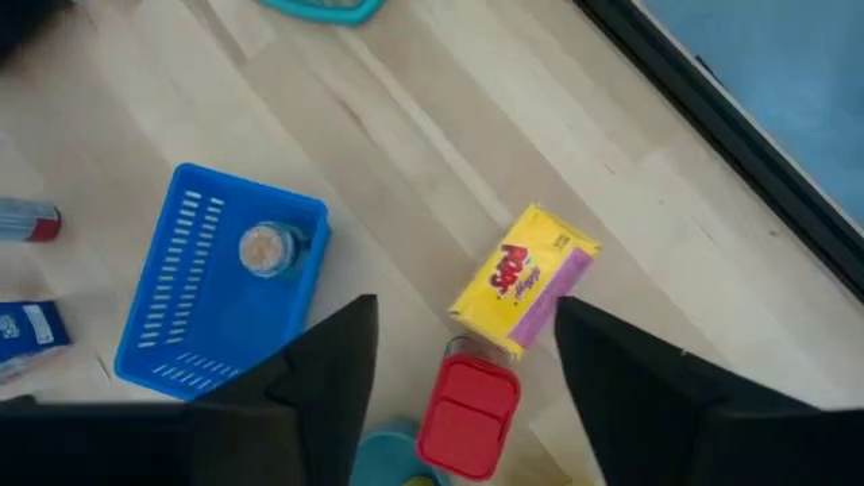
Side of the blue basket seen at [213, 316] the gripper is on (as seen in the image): right
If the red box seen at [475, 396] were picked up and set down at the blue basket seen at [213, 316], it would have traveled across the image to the left.
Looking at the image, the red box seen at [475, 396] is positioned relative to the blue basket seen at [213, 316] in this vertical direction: down.
